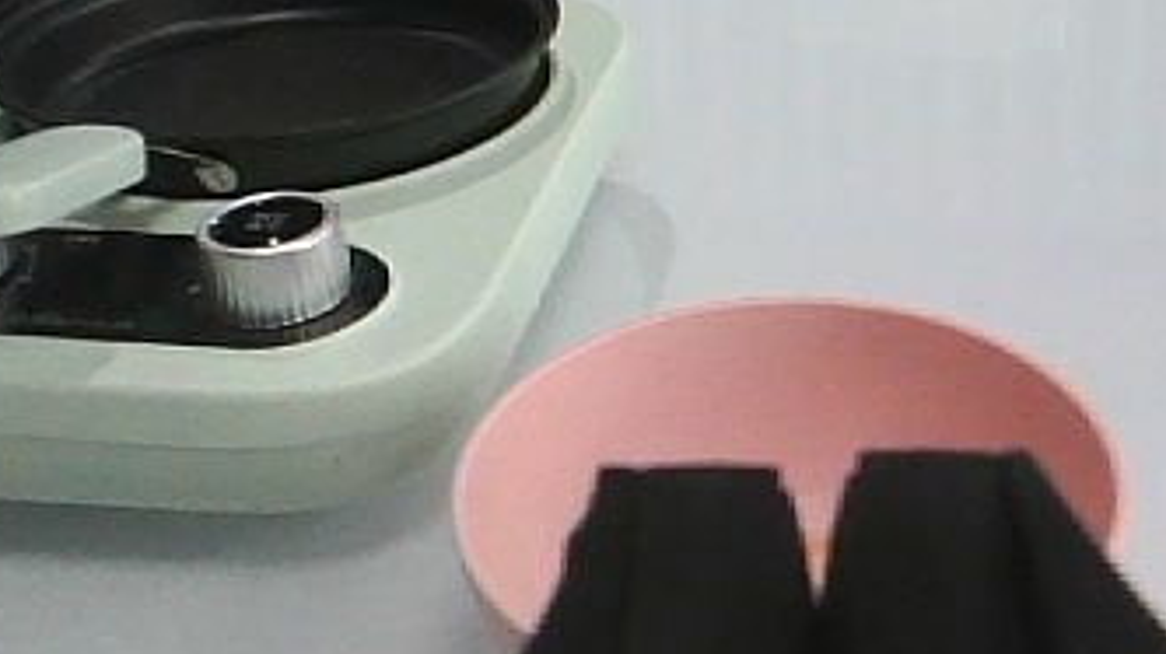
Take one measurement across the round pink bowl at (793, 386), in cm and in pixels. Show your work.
Real size: about 13.0 cm
Edge pixels: (454, 495), (1076, 395)
Size in the image = sqrt((1076 - 454)^2 + (495 - 395)^2) = 630 px
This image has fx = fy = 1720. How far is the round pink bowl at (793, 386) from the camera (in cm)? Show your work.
Distance from the camera = focal length * real size / size in the image = 1720 * 13.0 / 630 = 35.5 cm
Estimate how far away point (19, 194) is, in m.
0.370
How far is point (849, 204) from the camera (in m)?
0.573
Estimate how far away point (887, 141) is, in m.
0.620
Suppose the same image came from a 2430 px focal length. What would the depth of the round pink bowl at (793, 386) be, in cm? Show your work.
Distance from the camera = focal length * real size / size in the image = 2430 * 13.0 / 630 = 50.1 cm
